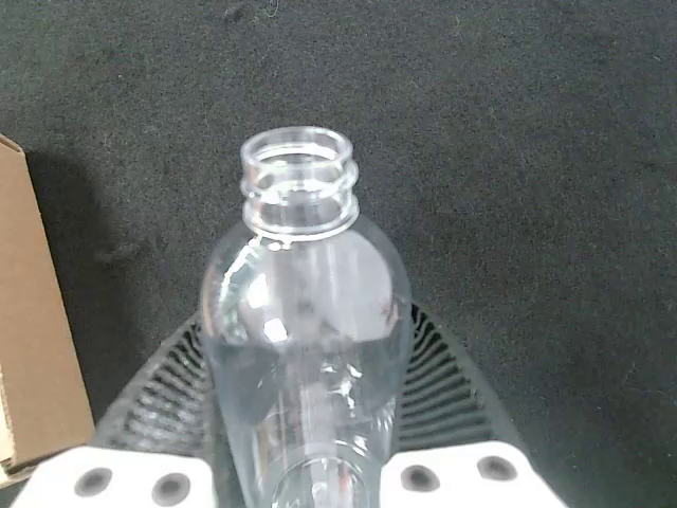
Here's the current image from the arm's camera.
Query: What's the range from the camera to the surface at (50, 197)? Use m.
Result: The surface at (50, 197) sits about 0.237 m away.
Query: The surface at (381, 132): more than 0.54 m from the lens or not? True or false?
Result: False
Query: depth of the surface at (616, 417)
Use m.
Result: The depth is 0.181 m.
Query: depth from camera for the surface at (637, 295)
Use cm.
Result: Its depth is about 18.7 cm.
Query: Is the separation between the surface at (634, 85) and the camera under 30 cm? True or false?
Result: True
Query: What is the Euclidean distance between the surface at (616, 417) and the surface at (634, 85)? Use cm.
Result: It's about 13.6 cm.
